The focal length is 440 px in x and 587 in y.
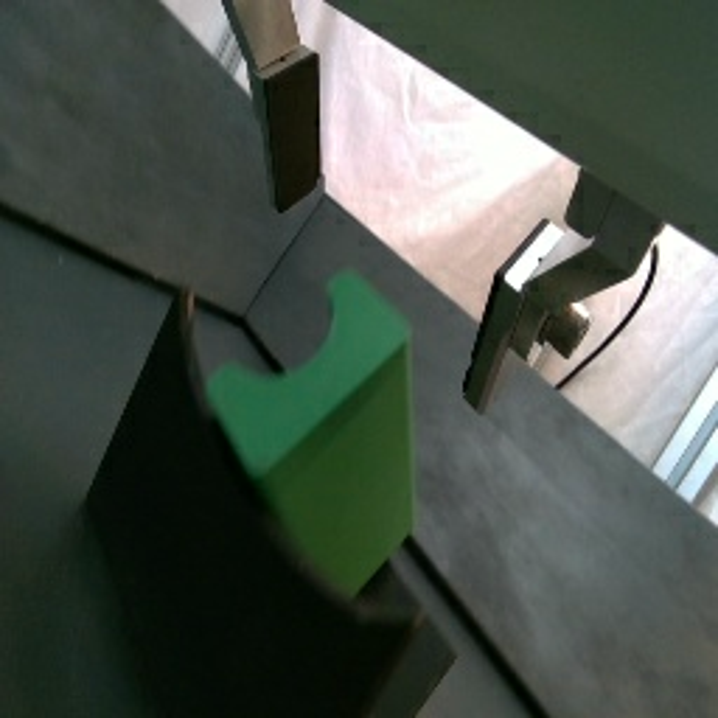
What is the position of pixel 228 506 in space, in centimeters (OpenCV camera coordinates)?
(-3.6, 3.2, 13.0)

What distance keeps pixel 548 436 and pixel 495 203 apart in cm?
26.8

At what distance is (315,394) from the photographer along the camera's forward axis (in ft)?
0.433

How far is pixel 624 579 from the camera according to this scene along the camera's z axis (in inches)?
12.63

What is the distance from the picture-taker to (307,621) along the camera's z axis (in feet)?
0.367

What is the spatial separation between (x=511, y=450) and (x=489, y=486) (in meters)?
0.039

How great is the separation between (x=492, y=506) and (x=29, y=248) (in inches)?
14.24

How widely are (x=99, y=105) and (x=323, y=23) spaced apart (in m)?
0.573

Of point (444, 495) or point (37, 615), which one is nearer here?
point (37, 615)

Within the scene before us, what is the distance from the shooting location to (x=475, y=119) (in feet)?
2.021

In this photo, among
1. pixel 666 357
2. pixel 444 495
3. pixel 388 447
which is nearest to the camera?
pixel 388 447

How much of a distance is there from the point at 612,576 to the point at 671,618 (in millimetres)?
39

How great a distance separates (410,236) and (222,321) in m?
0.295

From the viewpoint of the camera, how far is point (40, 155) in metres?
0.309

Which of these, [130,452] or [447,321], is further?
[447,321]

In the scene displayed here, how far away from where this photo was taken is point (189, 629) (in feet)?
0.437

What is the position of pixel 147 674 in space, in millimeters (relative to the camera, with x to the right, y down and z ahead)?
(-65, 75, 138)

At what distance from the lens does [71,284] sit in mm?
290

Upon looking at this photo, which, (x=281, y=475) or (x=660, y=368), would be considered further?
(x=660, y=368)

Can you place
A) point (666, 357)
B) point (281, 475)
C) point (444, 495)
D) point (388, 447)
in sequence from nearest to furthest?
point (281, 475), point (388, 447), point (444, 495), point (666, 357)

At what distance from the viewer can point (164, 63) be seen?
40.6 centimetres

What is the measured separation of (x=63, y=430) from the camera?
0.190 metres

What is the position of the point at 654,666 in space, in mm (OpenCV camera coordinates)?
(202, 152, 289)
